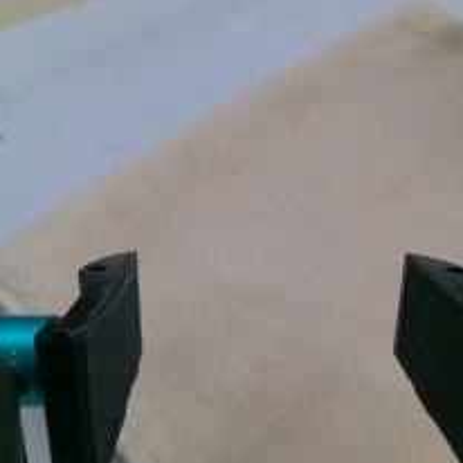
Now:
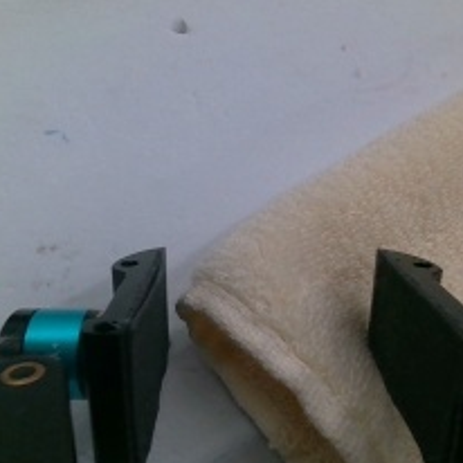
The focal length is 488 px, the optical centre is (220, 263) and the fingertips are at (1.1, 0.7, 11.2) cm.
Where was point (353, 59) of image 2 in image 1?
[106, 139]
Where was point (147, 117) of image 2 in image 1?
out of view
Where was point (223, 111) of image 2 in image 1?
[19, 183]
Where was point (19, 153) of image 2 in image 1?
out of view
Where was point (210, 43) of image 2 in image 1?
[14, 145]
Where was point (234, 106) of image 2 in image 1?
[26, 179]
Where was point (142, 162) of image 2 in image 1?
out of view
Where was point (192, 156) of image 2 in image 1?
out of view
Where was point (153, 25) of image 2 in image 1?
out of view
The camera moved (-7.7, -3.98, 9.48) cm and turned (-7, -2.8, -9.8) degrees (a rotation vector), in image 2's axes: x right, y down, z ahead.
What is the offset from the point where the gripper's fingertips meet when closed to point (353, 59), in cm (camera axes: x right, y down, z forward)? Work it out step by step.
Match in image 1: (106, 139)
Lens distortion: small
With the camera's turn undone = (106, 139) rotated by (7, 2.8, 9.8) degrees = (155, 58)
Disparity in x = 155 − 353 = -198 px
Pixels from centre = 155 − 220 = -65 px
Depth = (focal length × move right − pixels from centre × move ahead) / disparity = (488 × (-7.7) − (-65) × 9.48) / (-198) = (-3757.6 − (-616.2)) / (-198) = -3141.4 / (-198) = 15.9 cm
Right of the camera = (x − centre x) × depth / focal length = (353 − 220) × 15.9 / 488 = 4.3 cm
Down from the camera = (y − centre y) × depth / focal length = (59 − 263) × 15.9 / 488 = -6.6 cm
Offset = (right, down, depth) − fingertips = (4.3, -6.6, 15.9) − (1.1, 0.7, 11.2) = (3.2, -7.3, 4.7) cm
Between the fingers? no
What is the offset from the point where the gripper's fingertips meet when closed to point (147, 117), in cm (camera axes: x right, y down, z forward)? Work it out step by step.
Match in image 1: out of view, so can't triangulate
Depth ≈ 13.3 cm
Right of the camera = (x − centre x) × depth / focal length = (147 − 220) × 13.3 / 488 = -2.0 cm
Down from the camera = (y − centre y) × depth / focal length = (117 − 263) × 13.3 / 488 = -4.0 cm
Offset = (right, down, depth) − fingertips = (-2.0, -4.0, 13.3) − (1.1, 0.7, 11.2) = (-3.1, -4.7, 2.1) cm
Between the fingers? no
